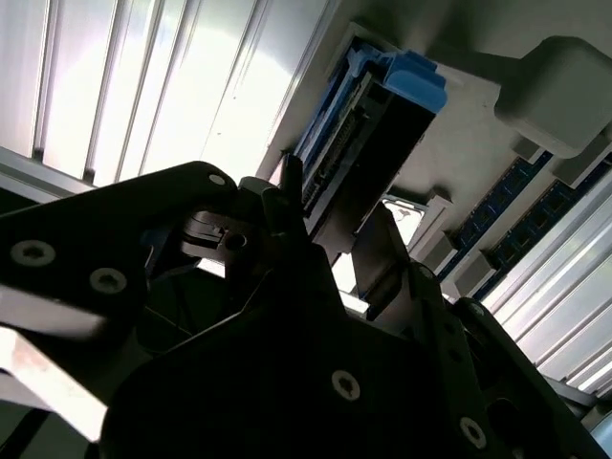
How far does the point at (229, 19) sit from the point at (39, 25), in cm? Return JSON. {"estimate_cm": 12.5}
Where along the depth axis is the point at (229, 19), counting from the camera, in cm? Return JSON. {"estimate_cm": 23.7}
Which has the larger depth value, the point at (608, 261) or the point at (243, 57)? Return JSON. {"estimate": "point at (608, 261)"}
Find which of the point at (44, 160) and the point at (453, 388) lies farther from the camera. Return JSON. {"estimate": "point at (44, 160)"}
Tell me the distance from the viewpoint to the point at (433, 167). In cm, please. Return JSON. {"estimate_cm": 26.7}
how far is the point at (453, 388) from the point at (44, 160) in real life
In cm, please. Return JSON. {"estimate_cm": 32.6}
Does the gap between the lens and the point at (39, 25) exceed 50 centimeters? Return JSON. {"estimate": false}
